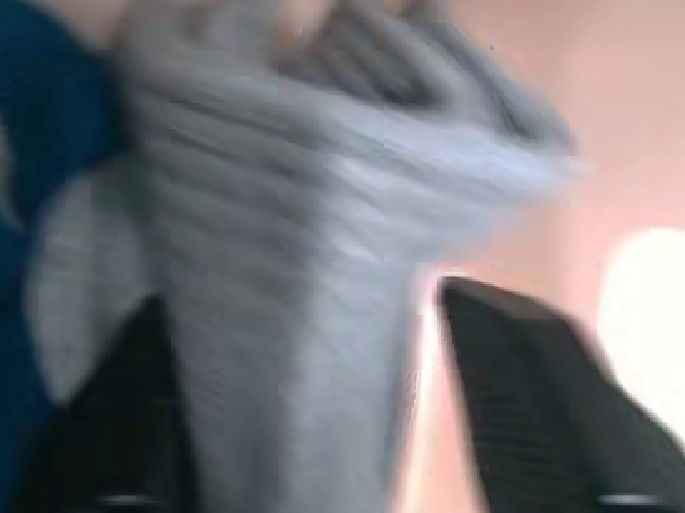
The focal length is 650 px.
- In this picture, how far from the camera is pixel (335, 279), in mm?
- Pixel (335, 279) sits about 67 mm away.
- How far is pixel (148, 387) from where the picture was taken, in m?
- Its depth is about 0.065 m.
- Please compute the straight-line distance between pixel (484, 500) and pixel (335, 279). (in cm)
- About 3.3 cm, straight-line.
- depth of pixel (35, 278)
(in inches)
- Depth: 3.0 in.
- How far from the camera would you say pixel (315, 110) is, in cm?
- 6.1 cm or so.
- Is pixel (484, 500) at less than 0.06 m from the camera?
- no
